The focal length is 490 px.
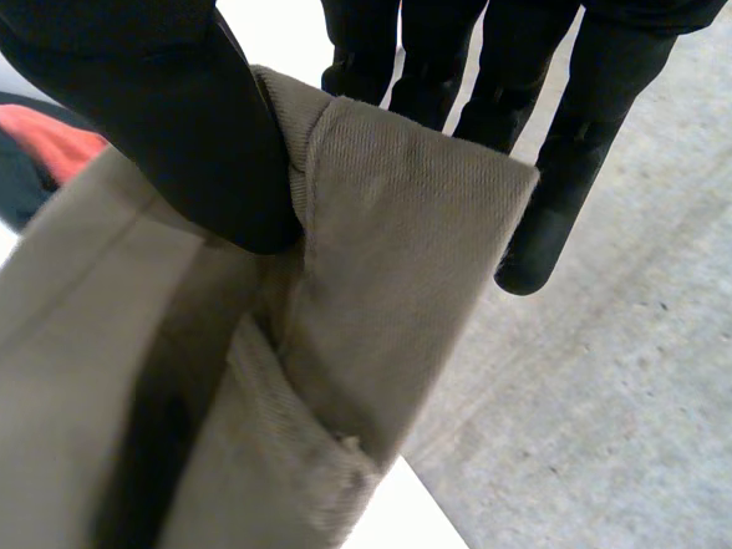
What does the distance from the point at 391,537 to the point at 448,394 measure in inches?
9.40

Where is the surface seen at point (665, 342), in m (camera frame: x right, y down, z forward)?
(0.389, 0.089, 0.628)

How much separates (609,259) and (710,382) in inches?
7.72

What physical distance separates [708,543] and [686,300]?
0.945ft

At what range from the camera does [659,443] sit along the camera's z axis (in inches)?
23.96

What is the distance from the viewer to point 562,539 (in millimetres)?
639

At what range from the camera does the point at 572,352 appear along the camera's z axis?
0.682 meters

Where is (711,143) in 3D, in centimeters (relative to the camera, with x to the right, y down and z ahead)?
(46.1, -17.5, 64.5)

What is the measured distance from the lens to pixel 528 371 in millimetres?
706

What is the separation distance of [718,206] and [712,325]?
0.156 m

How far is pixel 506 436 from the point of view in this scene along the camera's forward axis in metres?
0.703

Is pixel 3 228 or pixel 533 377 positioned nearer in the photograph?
pixel 3 228

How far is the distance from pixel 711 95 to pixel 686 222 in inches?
7.06

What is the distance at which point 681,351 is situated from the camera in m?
0.616

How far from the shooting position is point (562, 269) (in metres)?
0.712

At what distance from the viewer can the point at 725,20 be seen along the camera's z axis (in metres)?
0.663

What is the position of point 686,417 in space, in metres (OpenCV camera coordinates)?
(0.398, 0.178, 0.599)

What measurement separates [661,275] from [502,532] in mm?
413

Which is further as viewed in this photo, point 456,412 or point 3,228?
point 456,412

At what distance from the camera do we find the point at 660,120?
2.244 ft
